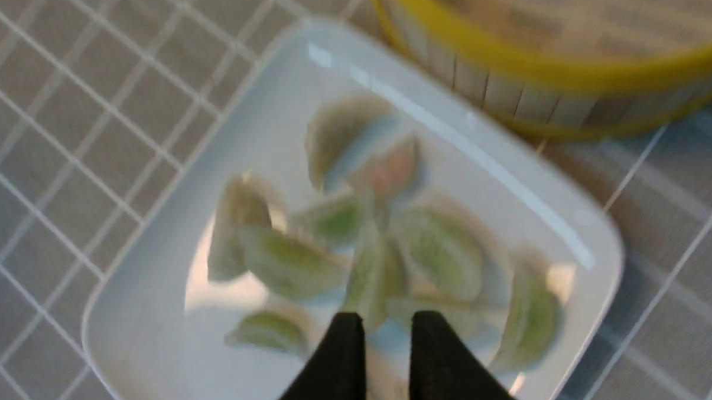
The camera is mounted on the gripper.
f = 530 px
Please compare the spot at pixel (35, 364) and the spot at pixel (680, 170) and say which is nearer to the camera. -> The spot at pixel (680, 170).
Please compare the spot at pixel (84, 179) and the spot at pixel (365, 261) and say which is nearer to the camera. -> The spot at pixel (365, 261).
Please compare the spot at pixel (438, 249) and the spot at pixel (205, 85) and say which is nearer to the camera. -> The spot at pixel (438, 249).
